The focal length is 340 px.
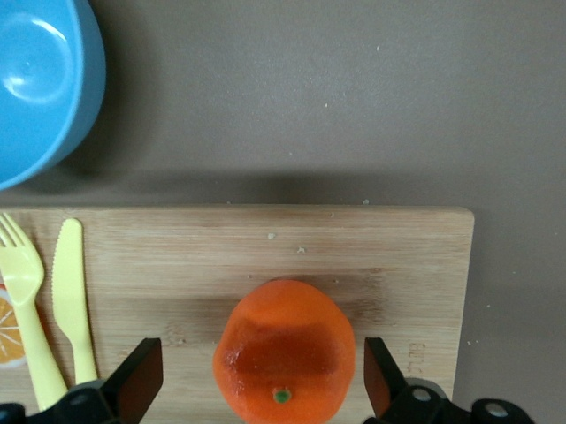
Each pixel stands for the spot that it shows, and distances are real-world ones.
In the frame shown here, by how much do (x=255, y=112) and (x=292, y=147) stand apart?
0.03 m

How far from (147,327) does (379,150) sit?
181 millimetres

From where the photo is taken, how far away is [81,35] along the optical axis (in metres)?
0.14

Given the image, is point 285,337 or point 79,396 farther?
point 285,337

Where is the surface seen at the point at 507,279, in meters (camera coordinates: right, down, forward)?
(0.140, 0.040, 0.215)

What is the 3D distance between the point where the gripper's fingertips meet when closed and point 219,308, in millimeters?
57

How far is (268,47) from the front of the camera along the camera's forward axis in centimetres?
19.0

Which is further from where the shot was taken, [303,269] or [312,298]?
[303,269]

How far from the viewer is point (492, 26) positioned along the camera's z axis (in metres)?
0.18

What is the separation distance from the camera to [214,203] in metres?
0.21

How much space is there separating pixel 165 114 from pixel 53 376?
184 mm

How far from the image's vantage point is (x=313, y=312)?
0.17m

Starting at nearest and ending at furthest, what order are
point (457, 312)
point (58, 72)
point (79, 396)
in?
point (79, 396) → point (58, 72) → point (457, 312)

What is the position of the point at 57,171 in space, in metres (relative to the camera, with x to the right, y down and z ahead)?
(-0.141, -0.027, 0.210)

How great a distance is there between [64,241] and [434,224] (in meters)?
0.22

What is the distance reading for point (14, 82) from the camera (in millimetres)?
187

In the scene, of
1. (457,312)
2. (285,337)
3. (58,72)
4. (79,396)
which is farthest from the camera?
(457,312)

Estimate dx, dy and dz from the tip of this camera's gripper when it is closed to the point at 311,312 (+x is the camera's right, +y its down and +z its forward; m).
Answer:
(0.023, -0.015, 0.004)

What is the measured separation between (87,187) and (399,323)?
210mm

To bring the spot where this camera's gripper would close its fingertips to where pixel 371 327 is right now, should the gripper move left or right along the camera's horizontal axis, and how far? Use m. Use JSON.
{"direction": "right", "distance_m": 0.063}

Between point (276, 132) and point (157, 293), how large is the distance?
12.2cm

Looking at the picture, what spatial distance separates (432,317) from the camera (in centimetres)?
20.8

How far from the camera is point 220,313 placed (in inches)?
8.36

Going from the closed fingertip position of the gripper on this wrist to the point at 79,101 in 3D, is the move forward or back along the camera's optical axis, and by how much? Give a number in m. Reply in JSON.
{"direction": "back", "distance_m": 0.019}

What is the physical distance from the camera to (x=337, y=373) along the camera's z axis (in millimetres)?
160

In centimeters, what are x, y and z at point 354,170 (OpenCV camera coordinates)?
(4.1, -2.7, 20.3)

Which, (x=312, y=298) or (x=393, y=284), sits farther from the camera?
(x=393, y=284)
